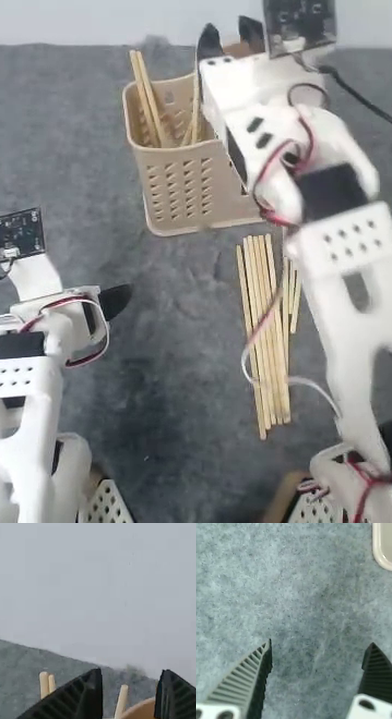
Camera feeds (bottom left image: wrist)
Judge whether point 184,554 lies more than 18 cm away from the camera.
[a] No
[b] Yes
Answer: b
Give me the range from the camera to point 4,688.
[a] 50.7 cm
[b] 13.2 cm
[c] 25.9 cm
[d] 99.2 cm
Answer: a
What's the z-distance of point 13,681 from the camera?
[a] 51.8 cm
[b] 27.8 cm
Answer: a
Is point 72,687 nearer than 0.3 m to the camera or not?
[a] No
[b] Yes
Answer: b
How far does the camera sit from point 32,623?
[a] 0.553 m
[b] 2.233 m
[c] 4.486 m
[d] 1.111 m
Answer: a
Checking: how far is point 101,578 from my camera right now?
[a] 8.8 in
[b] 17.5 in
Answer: b
